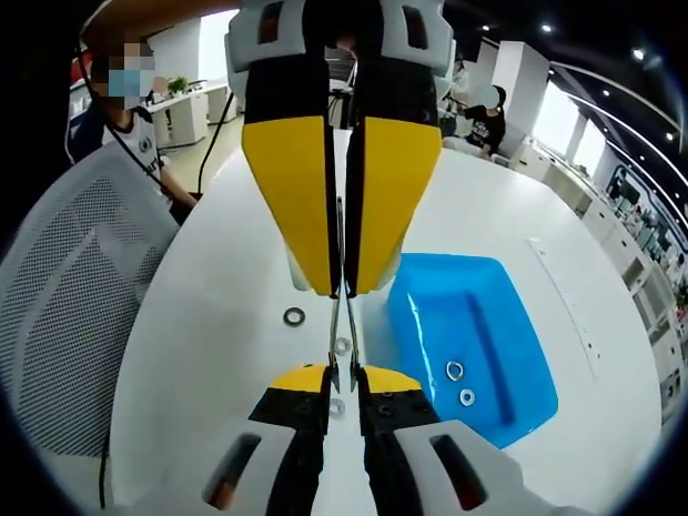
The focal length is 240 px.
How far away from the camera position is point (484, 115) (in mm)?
1456

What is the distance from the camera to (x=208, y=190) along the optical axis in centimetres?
32.6

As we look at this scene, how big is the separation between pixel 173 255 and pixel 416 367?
0.276 meters

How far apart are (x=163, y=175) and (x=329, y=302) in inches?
30.57

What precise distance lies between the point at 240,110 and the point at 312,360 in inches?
191.38

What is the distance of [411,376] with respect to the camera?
0.499ft

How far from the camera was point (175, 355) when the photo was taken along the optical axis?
0.492 feet

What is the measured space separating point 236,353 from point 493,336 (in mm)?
240

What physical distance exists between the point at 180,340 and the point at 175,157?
3.068m

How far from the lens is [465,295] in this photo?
0.231 metres

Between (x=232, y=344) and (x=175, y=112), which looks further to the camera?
(x=175, y=112)

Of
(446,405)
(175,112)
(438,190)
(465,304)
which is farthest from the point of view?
(175,112)

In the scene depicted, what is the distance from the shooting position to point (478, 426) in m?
0.134

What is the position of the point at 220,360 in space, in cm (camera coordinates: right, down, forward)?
(-10.1, 8.2, 15.8)

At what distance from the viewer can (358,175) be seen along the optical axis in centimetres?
5.5

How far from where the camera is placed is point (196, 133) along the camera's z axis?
240.8 cm

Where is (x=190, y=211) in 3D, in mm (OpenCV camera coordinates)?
(-531, -163, 675)

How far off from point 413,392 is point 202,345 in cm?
17.2

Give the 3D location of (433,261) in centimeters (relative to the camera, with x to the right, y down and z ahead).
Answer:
(7.8, 0.3, 19.6)

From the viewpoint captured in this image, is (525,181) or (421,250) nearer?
(421,250)

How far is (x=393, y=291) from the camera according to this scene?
0.666 feet

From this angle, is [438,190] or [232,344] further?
[438,190]

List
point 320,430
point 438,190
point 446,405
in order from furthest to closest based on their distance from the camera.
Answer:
point 438,190 > point 446,405 > point 320,430
